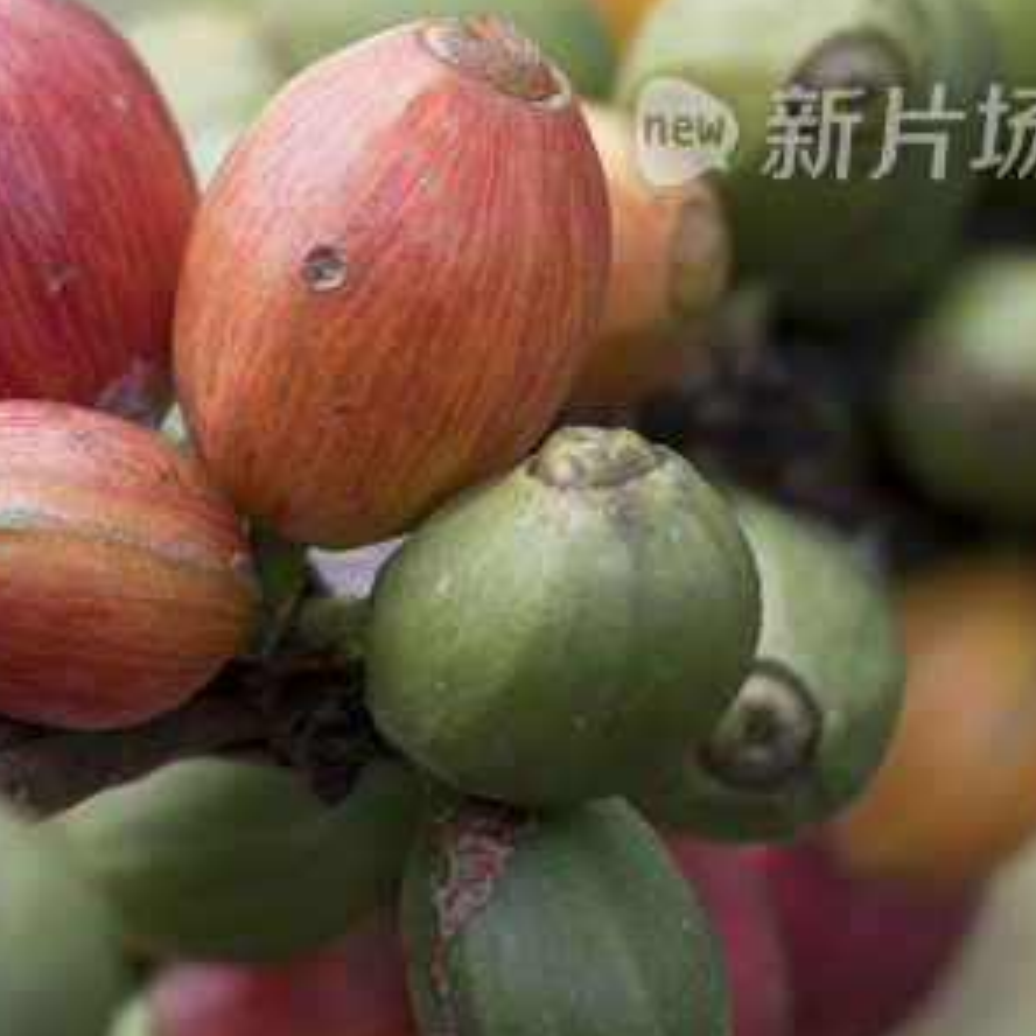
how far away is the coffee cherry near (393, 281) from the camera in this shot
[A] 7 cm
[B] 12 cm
B
